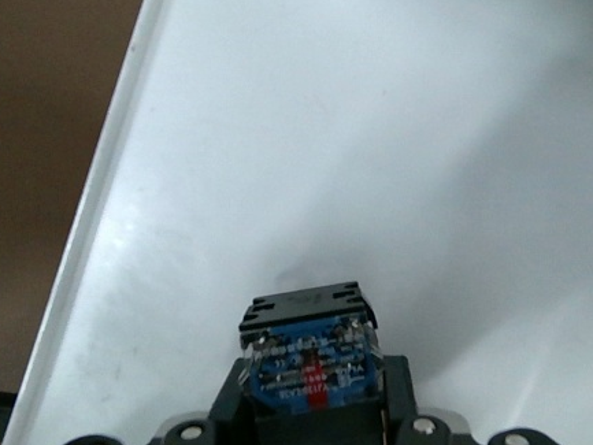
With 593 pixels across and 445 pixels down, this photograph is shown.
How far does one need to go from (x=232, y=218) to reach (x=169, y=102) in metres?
0.039

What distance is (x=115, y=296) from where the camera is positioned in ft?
0.582

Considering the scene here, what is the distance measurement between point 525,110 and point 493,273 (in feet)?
0.168

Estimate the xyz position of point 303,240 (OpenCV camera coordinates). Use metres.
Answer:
(0.003, 0.005, 0.166)

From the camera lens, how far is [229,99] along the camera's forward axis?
0.516 feet

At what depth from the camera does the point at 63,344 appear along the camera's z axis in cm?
18.3

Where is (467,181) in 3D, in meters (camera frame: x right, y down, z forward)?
(0.052, -0.012, 0.156)

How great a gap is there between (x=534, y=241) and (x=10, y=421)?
0.586ft

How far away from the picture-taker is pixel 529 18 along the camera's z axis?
0.467ft

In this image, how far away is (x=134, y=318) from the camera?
0.179 meters

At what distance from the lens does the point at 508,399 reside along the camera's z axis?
0.172m

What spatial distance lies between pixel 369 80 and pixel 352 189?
1.30 inches

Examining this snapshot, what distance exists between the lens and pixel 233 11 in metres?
0.151

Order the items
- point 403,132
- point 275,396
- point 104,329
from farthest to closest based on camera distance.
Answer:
point 104,329 → point 403,132 → point 275,396

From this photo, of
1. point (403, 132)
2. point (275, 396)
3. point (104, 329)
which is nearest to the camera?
point (275, 396)

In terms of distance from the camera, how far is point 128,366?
18.4cm

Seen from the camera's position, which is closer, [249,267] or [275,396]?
[275,396]

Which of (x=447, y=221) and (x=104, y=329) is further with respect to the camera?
(x=104, y=329)

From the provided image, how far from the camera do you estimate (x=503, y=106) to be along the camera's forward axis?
0.149 m

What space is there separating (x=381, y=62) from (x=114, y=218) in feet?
0.309

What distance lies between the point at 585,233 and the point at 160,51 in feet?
0.457

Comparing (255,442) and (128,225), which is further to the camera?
(128,225)

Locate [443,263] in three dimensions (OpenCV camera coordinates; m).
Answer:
(0.046, 0.013, 0.163)
